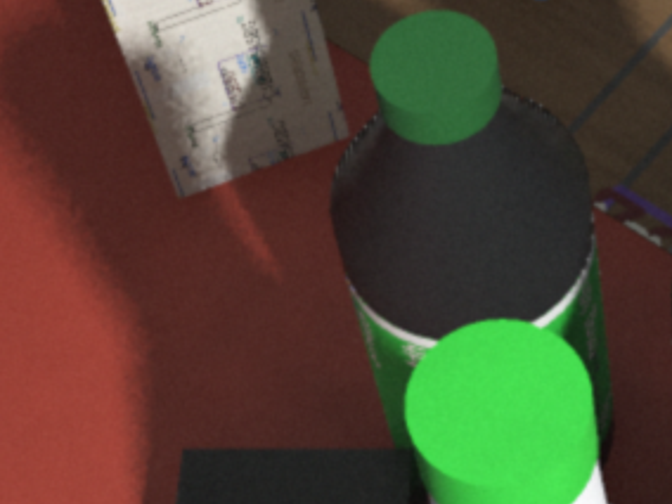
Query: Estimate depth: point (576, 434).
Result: 37.0 cm
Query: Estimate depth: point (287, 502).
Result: 66.7 cm
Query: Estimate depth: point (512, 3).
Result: 79.2 cm
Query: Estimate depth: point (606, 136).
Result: 75.9 cm
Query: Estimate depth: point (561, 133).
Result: 59.7 cm
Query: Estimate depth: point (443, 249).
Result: 57.6 cm
